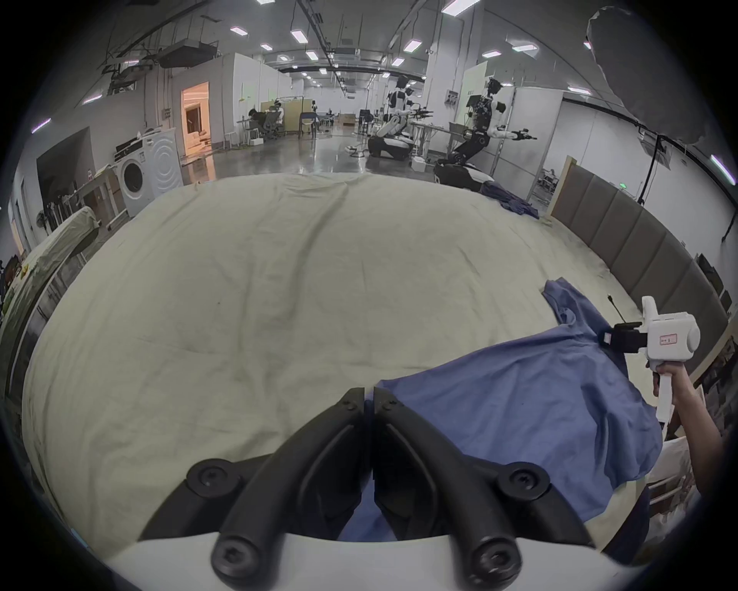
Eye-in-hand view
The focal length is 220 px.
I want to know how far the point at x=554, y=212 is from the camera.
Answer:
87.6 centimetres.
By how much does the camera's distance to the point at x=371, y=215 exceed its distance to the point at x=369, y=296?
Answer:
18.5 centimetres.
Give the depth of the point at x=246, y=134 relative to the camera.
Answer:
447.3 centimetres.
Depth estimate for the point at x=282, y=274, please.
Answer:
30.3 centimetres.
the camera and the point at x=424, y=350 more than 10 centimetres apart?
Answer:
Yes.
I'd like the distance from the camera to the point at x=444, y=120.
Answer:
420.2 centimetres.
